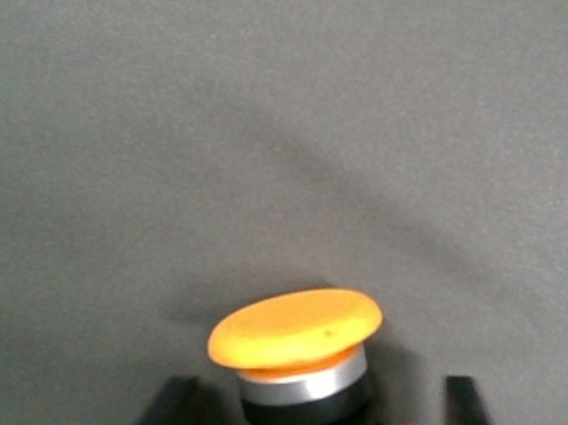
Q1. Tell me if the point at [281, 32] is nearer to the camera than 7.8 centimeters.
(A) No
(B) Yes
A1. (A)

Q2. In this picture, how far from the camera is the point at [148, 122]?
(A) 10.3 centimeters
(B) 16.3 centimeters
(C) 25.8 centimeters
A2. (B)

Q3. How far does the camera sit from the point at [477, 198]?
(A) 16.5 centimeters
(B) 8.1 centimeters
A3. (A)

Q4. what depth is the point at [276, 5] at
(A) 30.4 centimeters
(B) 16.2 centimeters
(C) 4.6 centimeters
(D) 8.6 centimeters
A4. (B)

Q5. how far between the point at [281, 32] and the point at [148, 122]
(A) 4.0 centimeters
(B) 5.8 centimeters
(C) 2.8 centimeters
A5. (A)

